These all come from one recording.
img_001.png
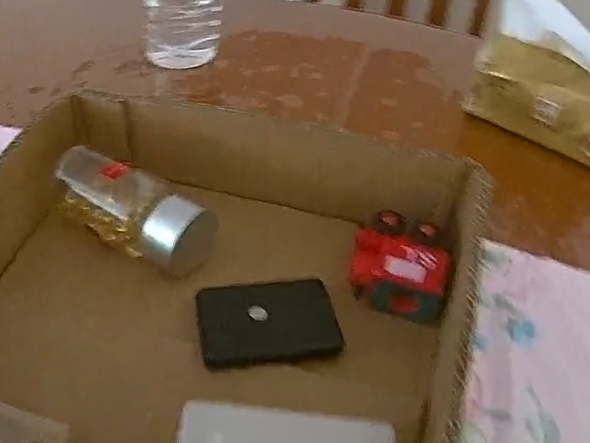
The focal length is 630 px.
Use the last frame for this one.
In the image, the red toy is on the right.
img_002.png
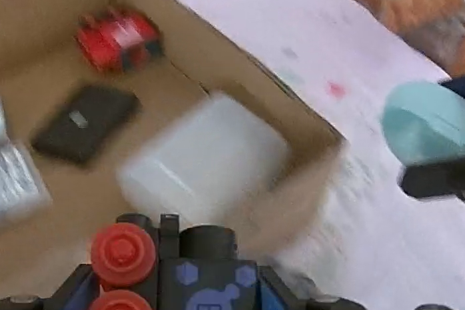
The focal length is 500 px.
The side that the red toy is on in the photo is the left.
